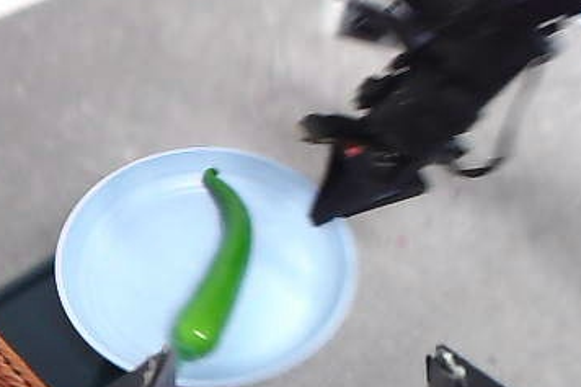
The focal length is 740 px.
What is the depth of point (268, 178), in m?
0.656
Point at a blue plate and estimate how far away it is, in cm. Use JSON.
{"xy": [137, 245], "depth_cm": 60.7}
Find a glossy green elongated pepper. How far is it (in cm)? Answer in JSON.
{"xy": [203, 319], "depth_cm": 53.8}
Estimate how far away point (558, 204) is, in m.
0.703
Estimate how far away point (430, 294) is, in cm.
61.6
